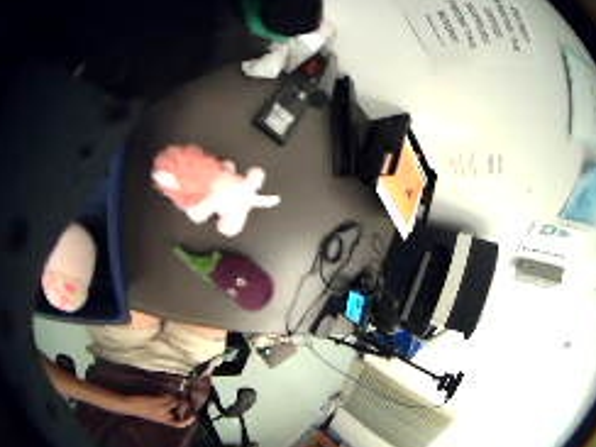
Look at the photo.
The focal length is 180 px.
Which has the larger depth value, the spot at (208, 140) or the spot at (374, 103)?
spot at (374, 103)
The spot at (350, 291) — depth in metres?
0.587
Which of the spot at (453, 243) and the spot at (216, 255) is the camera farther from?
spot at (453, 243)
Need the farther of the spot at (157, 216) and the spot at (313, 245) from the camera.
spot at (313, 245)
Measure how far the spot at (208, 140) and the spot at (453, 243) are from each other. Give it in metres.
1.252
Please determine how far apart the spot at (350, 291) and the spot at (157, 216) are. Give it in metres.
0.579
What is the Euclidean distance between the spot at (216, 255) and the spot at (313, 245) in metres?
0.255
